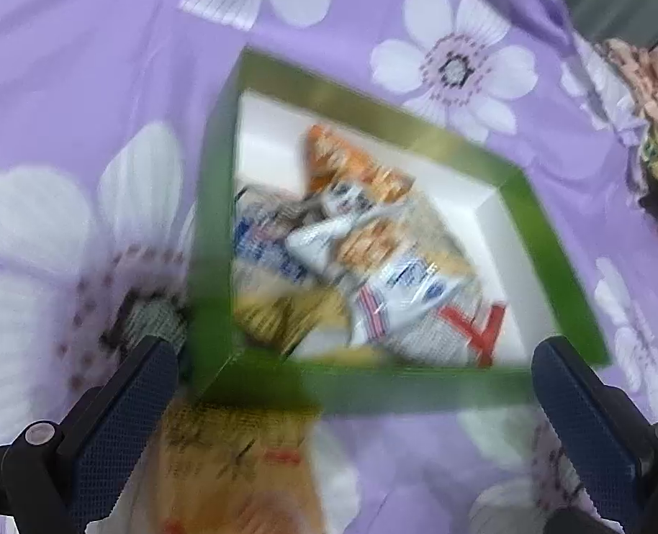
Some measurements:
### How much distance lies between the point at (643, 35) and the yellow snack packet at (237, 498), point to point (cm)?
156.6 cm.

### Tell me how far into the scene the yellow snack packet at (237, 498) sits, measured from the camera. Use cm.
14.9 cm.

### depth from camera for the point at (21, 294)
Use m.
0.167 m.

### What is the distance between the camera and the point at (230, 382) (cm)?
15.7 cm.

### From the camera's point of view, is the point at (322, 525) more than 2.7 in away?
Yes.

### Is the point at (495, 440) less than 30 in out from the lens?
Yes.

